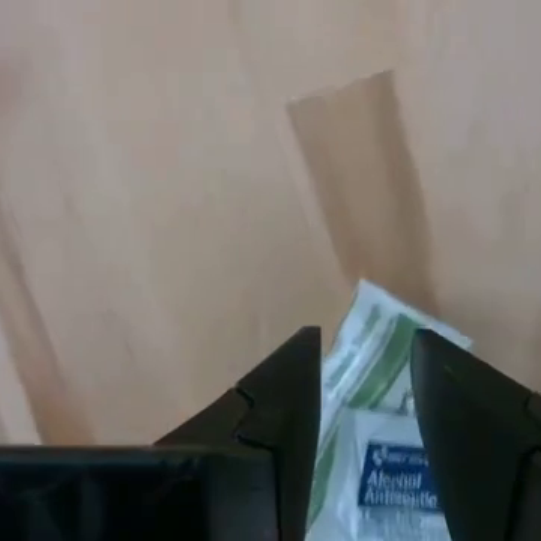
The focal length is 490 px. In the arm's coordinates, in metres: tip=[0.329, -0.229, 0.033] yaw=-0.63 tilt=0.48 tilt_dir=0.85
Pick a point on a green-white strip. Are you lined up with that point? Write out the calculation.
Green-white strip: pixel (371, 334)
Where the gripper would land: (359, 355)
Offset right in the image ≈ 0.003 m
Offset up in the image ≈ 0.006 m
Image right, in the arm's axes = (cos(yaw), sin(yaw)) = (cos(-0.63), sin(-0.63)) = (0.808, -0.589)
Image up, in the arm's axes = (-sin(yaw), cos(yaw)) = (0.589, 0.808)
Move = offset right · image right + offset up · image up = 0.003 · (0.808, -0.589) + 0.006 · (0.589, 0.808) = (0.006, 0.003) m
Target = tip + move = (0.329, -0.229) + (0.006, 0.003) = (0.335, -0.226) m
Distance to move = √(0.006² + 0.003²) = 0.007 m
Lined up (within 0.02 m)? 0.007 < 0.02, so yes
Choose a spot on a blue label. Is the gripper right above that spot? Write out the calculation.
Blue label: pixel (394, 474)
Where the gripper would land: (359, 355)
Offset right in the image ≈ 0.009 m
Offset up in the image ≈ -0.032 m
Image right, in the arm's axes = (cos(yaw), sin(yaw)) = (cos(-0.63), sin(-0.63)) = (0.808, -0.589)
Image up, in the arm's axes = (-sin(yaw), cos(yaw)) = (0.589, 0.808)
Move = offset right · image right + offset up · image up = 0.009 · (0.808, -0.589) + (-0.032) · (0.589, 0.808) = (-0.012, -0.031) m
Target = tip + move = (0.329, -0.229) + (-0.012, -0.031) = (0.317, -0.260) m
Distance to move = √((-0.012)² + (-0.031)²) = 0.033 m
Lined up (within 0.02 m)? 0.033 ≥ 0.02, so no
